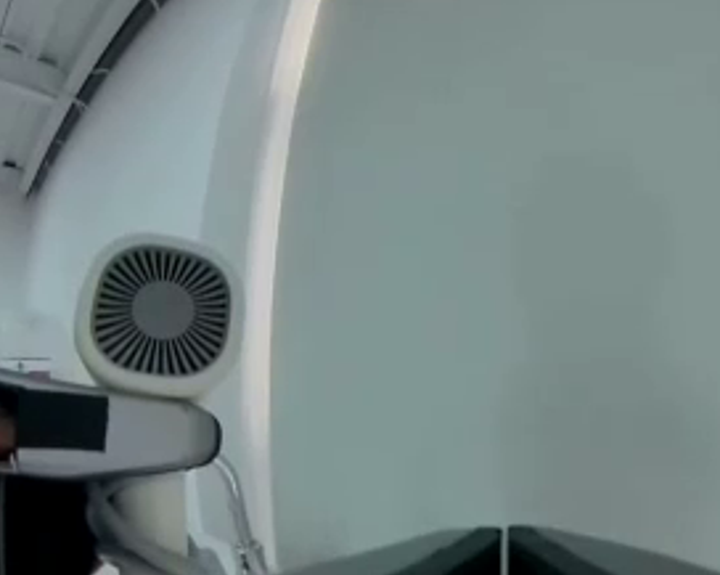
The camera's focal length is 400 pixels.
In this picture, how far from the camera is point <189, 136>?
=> approx. 37.7 in
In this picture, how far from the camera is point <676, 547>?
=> approx. 12.5 in
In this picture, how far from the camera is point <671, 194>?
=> approx. 15.6 in
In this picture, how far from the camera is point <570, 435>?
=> approx. 17.1 in
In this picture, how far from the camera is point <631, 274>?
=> approx. 16.4 in
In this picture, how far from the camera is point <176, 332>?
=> approx. 6.5 in
